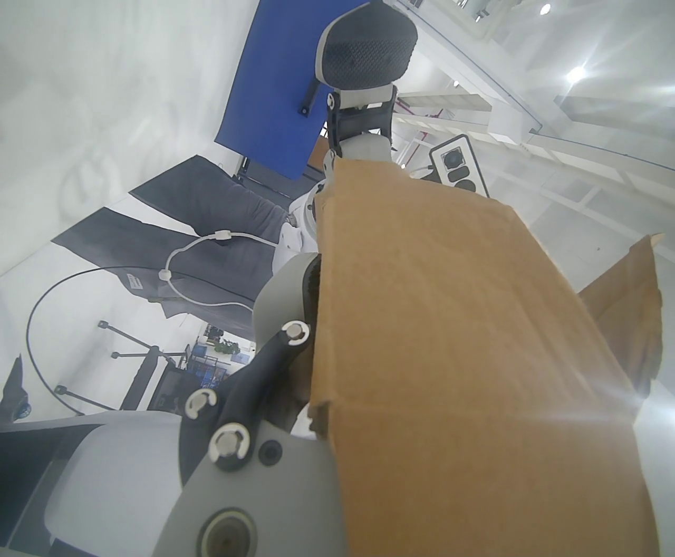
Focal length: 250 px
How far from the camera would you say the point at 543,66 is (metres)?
approximately 4.24 m
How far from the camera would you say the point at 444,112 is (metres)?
approximately 6.36 m
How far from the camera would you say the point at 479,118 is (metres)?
approximately 5.80 m
